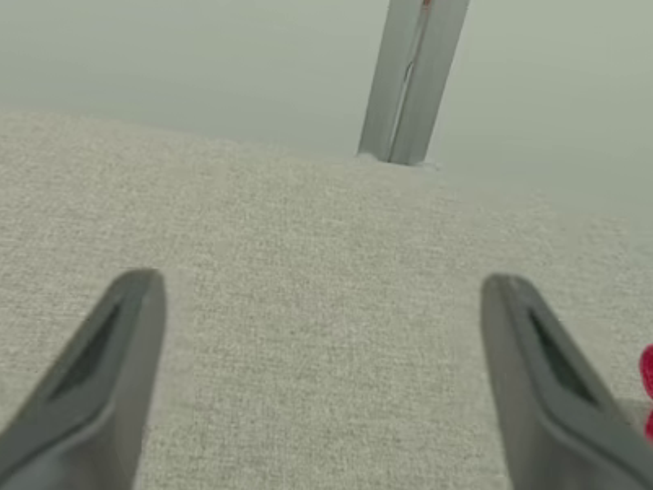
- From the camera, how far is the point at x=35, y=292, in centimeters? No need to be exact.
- Roughly 30 cm.
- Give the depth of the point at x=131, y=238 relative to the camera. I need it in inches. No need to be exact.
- Roughly 14 in.
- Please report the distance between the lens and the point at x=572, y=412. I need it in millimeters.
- Roughly 81 mm.
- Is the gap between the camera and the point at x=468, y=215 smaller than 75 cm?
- Yes.
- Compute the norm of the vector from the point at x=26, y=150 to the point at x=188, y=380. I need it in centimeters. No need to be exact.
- Roughly 20 cm.
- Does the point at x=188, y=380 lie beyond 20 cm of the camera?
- Yes.
